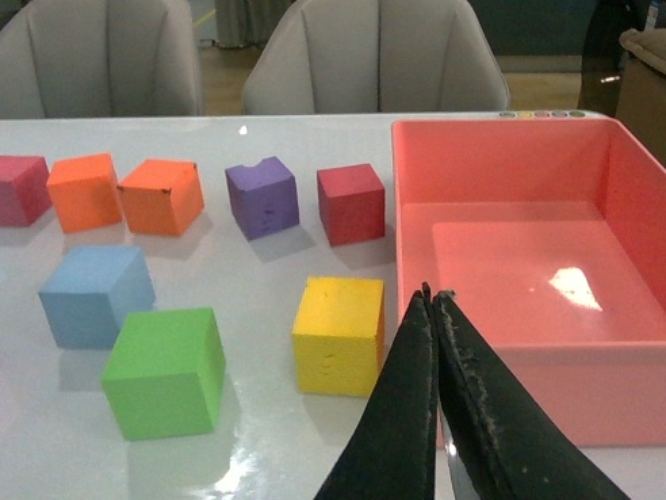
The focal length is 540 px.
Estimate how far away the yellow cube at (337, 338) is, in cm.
39.4
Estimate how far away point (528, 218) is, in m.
0.598
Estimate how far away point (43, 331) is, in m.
0.467
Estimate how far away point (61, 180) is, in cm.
56.8
